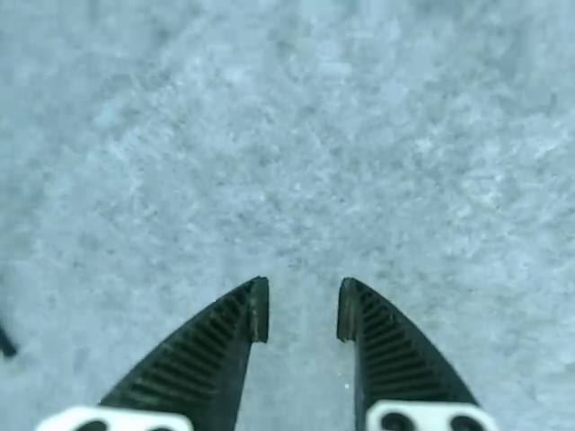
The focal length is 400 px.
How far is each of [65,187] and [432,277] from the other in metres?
0.123

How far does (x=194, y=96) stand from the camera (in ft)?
0.372

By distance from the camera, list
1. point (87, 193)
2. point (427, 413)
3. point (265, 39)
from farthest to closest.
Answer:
point (87, 193) > point (265, 39) > point (427, 413)

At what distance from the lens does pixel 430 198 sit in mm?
126

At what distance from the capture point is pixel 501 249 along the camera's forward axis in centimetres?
13.3

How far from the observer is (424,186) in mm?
124

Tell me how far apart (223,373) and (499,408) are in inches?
5.10

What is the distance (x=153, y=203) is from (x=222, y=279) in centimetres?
3.5

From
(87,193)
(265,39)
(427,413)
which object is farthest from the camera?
(87,193)

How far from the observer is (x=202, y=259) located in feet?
0.449

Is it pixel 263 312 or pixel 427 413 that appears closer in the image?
pixel 427 413

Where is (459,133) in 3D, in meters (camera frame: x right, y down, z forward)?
(0.046, -0.024, 0.117)

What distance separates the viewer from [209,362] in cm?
9.1

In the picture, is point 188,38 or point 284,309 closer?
point 188,38

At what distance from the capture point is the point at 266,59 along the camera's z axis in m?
0.108

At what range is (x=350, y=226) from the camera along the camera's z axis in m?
0.131

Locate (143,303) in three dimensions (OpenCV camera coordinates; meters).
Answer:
(-0.056, 0.031, 0.146)

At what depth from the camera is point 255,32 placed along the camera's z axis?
0.347ft

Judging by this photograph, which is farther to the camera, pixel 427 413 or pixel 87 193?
pixel 87 193

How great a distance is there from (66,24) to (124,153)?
1.42 inches

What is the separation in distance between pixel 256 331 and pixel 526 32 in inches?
4.23

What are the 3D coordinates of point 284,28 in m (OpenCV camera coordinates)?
(-0.004, -0.049, 0.105)

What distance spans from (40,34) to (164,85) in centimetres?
3.4
